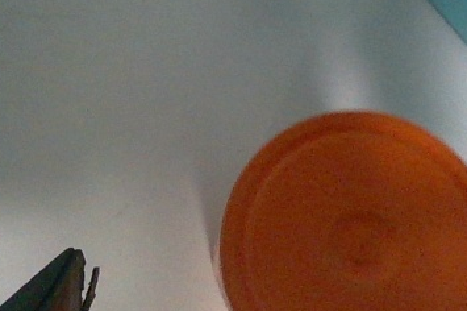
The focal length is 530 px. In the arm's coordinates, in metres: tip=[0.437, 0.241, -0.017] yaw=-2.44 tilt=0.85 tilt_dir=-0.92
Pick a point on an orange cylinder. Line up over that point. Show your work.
Orange cylinder: at (361, 268)
Spot straight below the gripper: (274, 252)
Offset right in the picture ≈ 0.011 m
Offset up in the picture ≈ -0.004 m
Picture right, in the arm's axes = (cos(yaw), sin(yaw)) = (cos(-2.44), sin(-2.44)) = (-0.764, -0.645)
Picture up, in the arm's axes = (-sin(yaw), cos(yaw)) = (0.645, -0.764)
Move = offset right × picture right + offset up × picture up = 0.011 × (-0.764, -0.645) + (-0.004) × (0.645, -0.764) = (-0.011, -0.004) m
Goal = tip + move = (0.437, 0.241) + (-0.011, -0.004) = (0.426, 0.237) m
Distance to move = √((-0.011)² + (-0.004)²) = 0.012 m
Already lined up (within 0.02 m)? 0.012 < 0.02, so yes
